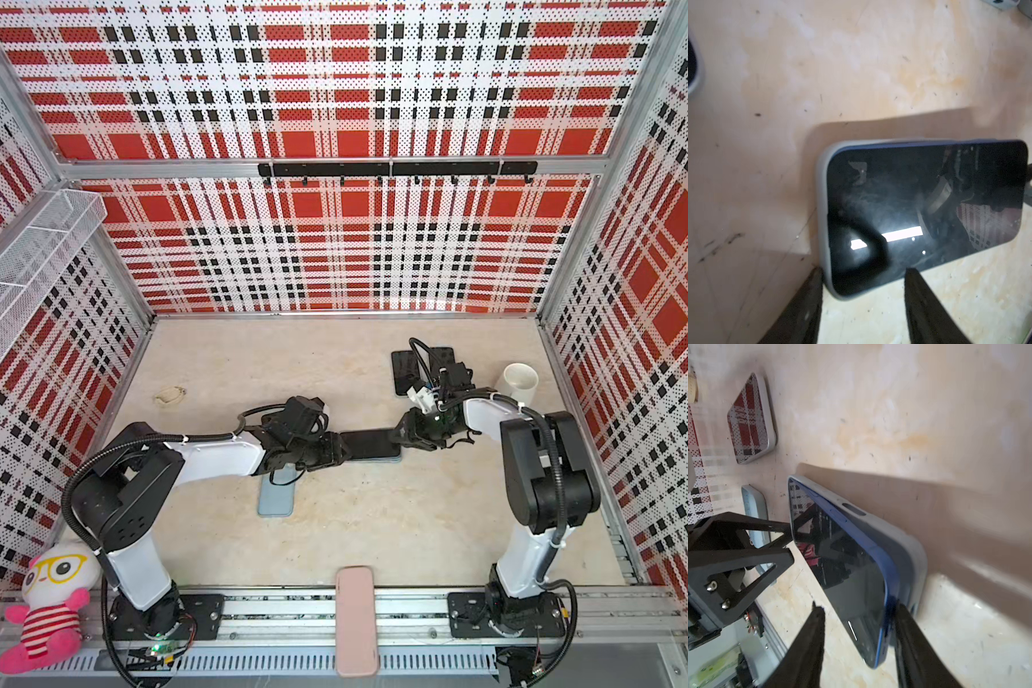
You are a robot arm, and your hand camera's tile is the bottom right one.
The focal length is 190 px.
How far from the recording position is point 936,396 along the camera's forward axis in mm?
86

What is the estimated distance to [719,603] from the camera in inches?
6.28

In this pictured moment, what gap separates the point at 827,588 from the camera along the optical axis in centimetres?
15.3

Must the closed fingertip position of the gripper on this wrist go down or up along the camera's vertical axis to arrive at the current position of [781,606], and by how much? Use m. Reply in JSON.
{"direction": "down", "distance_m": 0.095}

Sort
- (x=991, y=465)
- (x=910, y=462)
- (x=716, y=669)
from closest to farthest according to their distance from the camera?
1. (x=991, y=465)
2. (x=910, y=462)
3. (x=716, y=669)

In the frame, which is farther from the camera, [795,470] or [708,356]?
[708,356]

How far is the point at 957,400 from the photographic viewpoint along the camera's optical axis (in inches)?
3.20

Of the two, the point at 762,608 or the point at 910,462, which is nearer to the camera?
the point at 910,462

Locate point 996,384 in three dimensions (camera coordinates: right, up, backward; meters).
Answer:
(0.051, 0.046, -0.072)

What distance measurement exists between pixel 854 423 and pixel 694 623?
7.48 inches

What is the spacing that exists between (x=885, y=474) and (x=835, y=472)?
0.047m

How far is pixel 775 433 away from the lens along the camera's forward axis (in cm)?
20.3

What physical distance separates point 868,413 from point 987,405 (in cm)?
6.2

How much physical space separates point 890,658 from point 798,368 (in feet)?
0.750

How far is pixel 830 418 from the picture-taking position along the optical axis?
138 mm

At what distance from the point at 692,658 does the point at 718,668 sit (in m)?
0.108

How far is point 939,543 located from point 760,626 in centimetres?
49.5

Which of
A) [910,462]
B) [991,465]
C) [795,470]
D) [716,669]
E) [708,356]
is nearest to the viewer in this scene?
[991,465]

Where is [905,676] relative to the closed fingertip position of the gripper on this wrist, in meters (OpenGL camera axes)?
(0.020, -0.012, 0.017)

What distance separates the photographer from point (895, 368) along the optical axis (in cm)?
9.7

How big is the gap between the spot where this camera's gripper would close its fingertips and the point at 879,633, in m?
0.014

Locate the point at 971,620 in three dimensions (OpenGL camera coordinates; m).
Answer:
(0.058, -0.051, -0.102)

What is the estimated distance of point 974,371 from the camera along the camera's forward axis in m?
0.075

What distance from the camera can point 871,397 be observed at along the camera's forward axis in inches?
4.32

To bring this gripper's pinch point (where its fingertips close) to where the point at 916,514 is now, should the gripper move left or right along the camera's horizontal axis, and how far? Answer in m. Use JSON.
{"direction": "right", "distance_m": 0.034}

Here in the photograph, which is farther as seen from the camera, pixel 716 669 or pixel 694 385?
pixel 716 669

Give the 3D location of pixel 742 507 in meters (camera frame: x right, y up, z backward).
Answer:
(-0.223, 0.016, -0.363)
